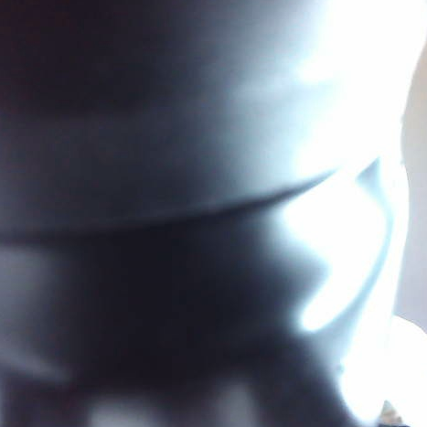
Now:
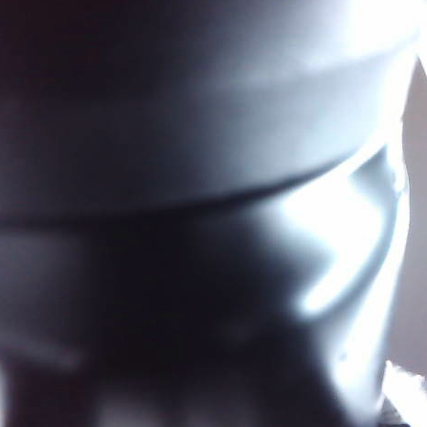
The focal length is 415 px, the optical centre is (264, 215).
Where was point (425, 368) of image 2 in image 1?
out of view
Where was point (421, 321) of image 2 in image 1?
out of view
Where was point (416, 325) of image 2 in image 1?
out of view
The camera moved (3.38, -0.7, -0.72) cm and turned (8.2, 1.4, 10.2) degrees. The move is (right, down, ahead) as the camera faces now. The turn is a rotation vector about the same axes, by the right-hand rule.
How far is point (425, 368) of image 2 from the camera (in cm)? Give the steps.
Match in image 1: out of view, so can't triangulate
Depth by eye ≈ 50.1 cm
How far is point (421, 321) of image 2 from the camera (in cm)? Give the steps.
Match in image 1: out of view, so can't triangulate
Depth by eye ≈ 52.0 cm
